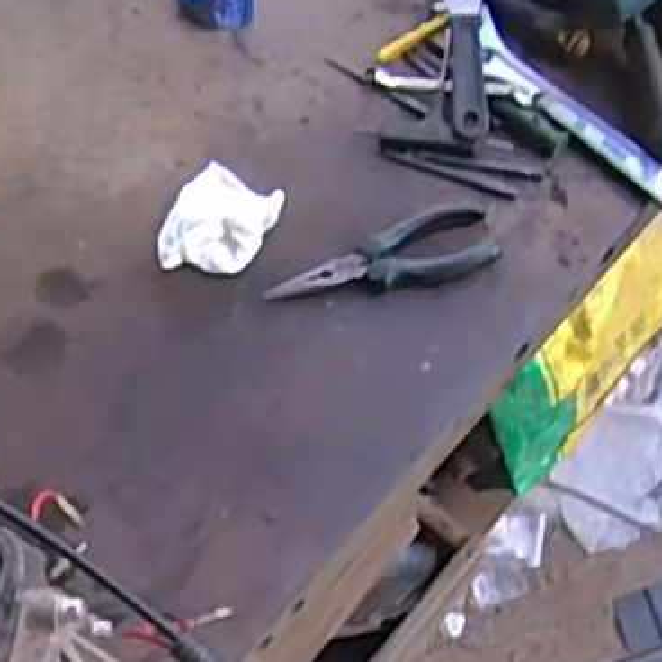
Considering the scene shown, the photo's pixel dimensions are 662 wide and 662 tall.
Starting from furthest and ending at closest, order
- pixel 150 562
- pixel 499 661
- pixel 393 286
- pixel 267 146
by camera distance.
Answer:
pixel 499 661 → pixel 267 146 → pixel 393 286 → pixel 150 562

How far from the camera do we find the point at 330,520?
63.0 centimetres

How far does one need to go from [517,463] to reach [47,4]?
649 mm

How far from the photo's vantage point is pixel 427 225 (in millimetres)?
717

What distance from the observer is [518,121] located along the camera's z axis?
0.758 metres

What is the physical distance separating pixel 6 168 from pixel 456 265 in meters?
0.326

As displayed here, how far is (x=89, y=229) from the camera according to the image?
73.5 centimetres

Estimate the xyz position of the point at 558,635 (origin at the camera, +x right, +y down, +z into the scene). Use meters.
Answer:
(0.307, 0.410, 1.420)

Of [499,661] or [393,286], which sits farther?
[499,661]

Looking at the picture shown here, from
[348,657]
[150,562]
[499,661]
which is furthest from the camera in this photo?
[499,661]

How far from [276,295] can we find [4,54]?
296 mm

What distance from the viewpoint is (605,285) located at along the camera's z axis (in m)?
1.137

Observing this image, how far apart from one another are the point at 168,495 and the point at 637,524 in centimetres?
99.3

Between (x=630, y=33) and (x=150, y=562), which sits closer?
(x=150, y=562)

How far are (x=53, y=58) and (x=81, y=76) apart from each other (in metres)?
0.028

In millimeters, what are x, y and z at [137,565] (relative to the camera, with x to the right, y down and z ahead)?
(-111, 135, 623)

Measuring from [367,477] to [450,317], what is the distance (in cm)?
12.3

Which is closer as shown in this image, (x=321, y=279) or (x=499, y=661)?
(x=321, y=279)

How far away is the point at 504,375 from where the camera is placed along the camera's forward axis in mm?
711

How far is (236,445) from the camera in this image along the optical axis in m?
0.667

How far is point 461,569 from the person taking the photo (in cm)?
108.5

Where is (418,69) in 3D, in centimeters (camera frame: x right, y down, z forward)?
(6.5, -19.6, 78.8)

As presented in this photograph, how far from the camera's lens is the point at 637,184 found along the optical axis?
736 mm
